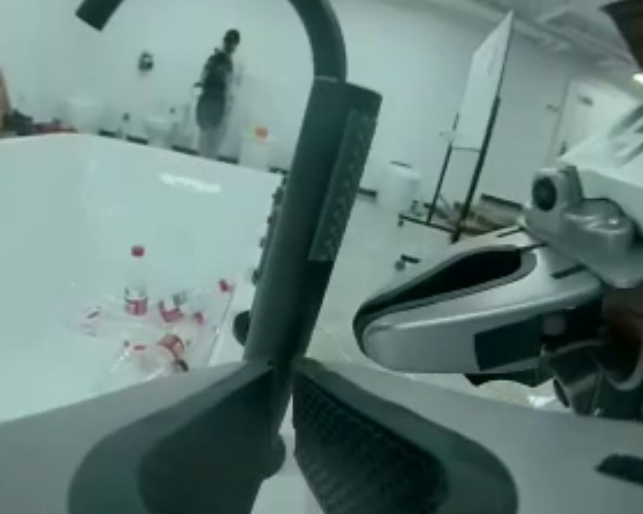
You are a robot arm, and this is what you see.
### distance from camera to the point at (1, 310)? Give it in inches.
About 24.9 inches

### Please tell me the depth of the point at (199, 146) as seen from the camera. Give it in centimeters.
About 385.8 centimeters

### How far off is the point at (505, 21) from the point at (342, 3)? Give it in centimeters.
About 245.1 centimeters

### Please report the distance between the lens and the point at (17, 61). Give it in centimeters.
About 255.7 centimeters

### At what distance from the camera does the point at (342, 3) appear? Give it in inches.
About 135.1 inches

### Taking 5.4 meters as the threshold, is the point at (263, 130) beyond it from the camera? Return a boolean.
False

